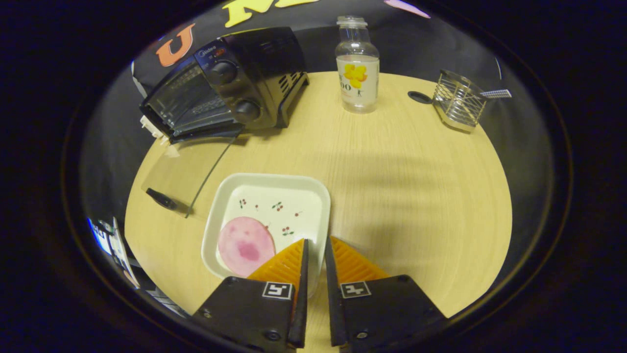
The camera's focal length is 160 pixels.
**Question:** Could you estimate how far the spot at pixel <240, 80> is from the camera? In inches, please. Number only.
**Answer:** 5.4

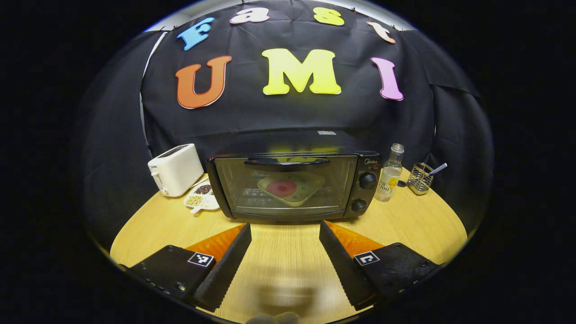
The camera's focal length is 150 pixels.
**Question:** Could you estimate how far the spot at pixel <343, 241> is from the camera? In inches, please. Number only.
**Answer:** 3.9

